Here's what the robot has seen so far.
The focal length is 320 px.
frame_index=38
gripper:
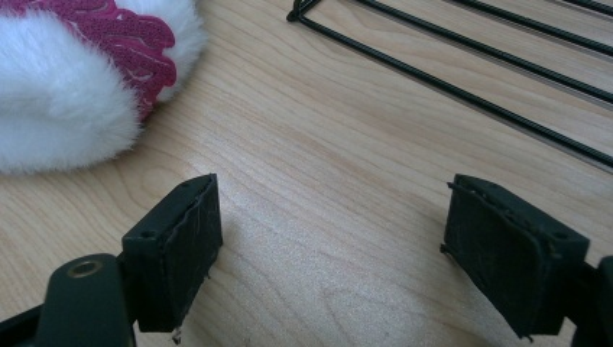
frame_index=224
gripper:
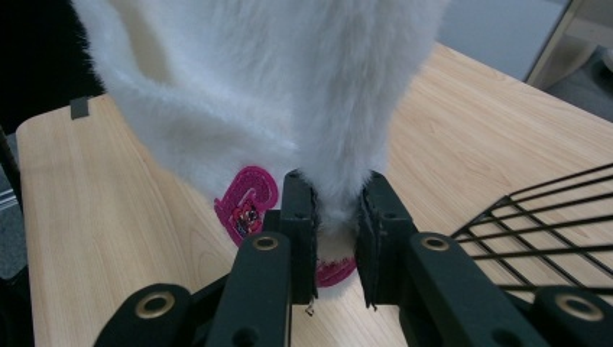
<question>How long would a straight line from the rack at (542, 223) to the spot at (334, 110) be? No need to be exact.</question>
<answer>29 centimeters</answer>
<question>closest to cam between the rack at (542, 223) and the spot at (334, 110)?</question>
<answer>the spot at (334, 110)</answer>
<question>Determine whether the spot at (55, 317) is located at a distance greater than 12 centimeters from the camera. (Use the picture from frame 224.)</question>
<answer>yes</answer>
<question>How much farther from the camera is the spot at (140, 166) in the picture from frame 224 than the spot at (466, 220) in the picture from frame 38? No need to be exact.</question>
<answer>26 centimeters</answer>
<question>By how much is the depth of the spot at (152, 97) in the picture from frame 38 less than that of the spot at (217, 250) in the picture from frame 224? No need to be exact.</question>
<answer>15 centimeters</answer>
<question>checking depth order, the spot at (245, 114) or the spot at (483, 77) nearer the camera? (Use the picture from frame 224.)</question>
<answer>the spot at (245, 114)</answer>
